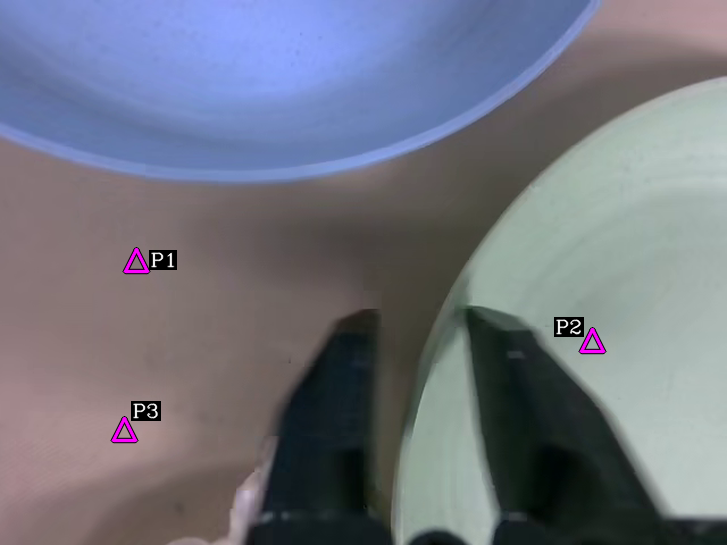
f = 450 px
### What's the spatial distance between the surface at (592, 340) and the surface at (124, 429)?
approx. 4.8 inches

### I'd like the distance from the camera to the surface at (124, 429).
approx. 4.2 inches

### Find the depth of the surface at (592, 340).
approx. 4.9 inches

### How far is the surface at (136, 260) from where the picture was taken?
approx. 4.1 inches

